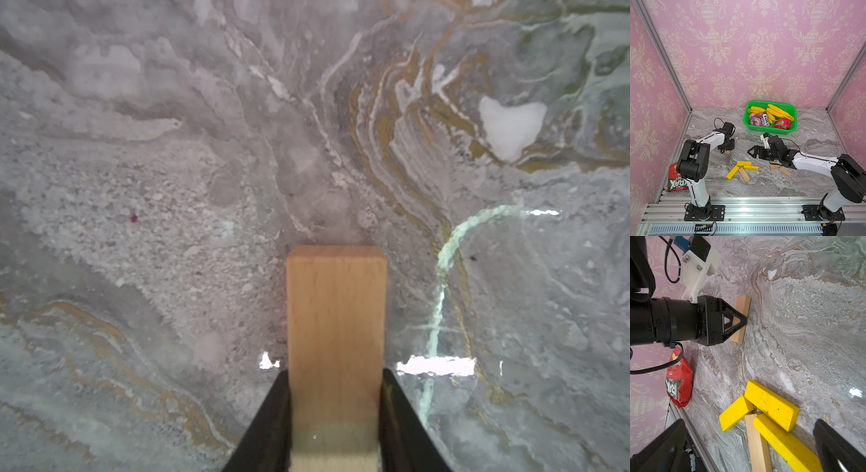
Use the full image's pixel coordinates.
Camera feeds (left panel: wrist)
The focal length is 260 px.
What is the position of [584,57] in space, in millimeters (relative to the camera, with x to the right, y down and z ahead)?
(82, -51, 74)

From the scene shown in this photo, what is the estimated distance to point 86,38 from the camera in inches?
3.43

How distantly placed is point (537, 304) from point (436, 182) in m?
0.06

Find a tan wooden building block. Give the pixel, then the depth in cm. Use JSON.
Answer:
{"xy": [336, 311], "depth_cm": 7.8}

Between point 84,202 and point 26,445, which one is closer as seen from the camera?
point 84,202

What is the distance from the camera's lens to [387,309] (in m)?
0.09

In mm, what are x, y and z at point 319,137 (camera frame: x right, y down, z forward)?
(2, -30, 85)

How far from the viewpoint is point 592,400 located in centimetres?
9.2

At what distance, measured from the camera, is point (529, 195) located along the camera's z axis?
8.2 cm

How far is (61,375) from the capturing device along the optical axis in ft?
0.36

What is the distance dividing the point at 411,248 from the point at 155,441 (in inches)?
4.88

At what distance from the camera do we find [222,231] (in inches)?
3.69

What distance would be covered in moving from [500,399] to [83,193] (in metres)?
0.17

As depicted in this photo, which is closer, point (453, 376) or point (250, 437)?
point (250, 437)

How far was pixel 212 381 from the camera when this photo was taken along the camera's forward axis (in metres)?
0.10

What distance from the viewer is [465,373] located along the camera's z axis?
0.10 meters

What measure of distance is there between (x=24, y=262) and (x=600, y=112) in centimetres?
20.0

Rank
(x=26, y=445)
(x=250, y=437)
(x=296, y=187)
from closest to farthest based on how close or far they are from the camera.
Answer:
1. (x=250, y=437)
2. (x=296, y=187)
3. (x=26, y=445)
